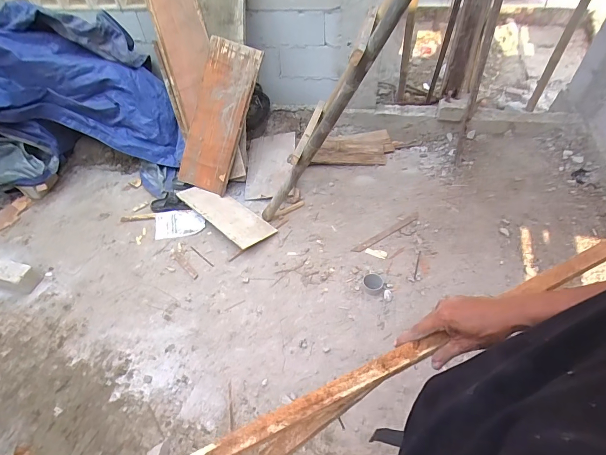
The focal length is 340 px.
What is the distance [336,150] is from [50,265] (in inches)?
68.54

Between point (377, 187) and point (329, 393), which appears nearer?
point (329, 393)

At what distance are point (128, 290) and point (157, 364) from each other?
1.376ft

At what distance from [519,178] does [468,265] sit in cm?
78.9

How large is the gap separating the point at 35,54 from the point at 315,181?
1629 millimetres

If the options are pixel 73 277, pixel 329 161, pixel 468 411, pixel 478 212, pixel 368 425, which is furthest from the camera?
pixel 329 161

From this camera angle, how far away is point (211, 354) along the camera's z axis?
4.654 feet

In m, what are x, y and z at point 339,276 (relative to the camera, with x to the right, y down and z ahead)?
(0.177, 0.236, 1.644)

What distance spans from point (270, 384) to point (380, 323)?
52.1 centimetres

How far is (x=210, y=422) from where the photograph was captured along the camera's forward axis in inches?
49.39

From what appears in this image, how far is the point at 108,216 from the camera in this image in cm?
192.2

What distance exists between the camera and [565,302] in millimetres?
459

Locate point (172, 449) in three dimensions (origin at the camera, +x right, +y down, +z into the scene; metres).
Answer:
(-0.450, 0.763, 1.182)

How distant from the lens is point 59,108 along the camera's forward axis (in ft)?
6.125

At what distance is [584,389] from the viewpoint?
0.197 m

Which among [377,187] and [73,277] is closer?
[73,277]

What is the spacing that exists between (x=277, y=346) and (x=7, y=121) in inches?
71.72

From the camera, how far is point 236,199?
2.019 m

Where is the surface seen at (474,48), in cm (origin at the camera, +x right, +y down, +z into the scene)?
(112.4, -117.7, 225.5)

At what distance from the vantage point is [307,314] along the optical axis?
1.531m

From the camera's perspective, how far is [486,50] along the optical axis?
6.913ft

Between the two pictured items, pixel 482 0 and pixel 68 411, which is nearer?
pixel 68 411

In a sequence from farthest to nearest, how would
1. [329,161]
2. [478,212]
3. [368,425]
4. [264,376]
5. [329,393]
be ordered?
1. [329,161]
2. [478,212]
3. [264,376]
4. [368,425]
5. [329,393]
